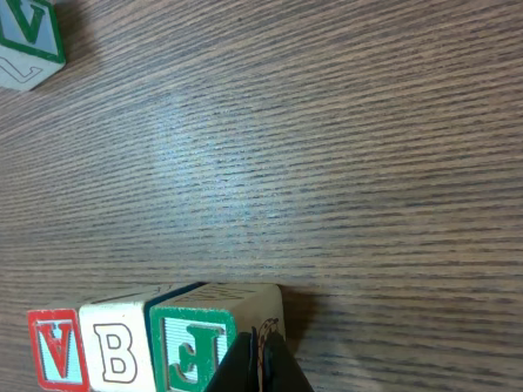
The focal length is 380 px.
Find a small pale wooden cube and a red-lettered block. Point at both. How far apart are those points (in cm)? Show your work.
Small pale wooden cube: pixel (2, 33), depth ≈ 14.3 cm
Red-lettered block: pixel (53, 323), depth ≈ 13.3 cm
Gap across the image ≈ 11.0 cm
Depth gap = 14.3 - 13.3 = 1.0 cm
Straight-line distance = √(gap across the image² + depth gap²) = √(11.0² + 1.0²) = 11.0 cm
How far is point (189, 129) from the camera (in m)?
0.138
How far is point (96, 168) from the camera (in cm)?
16.2
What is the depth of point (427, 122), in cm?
10.2
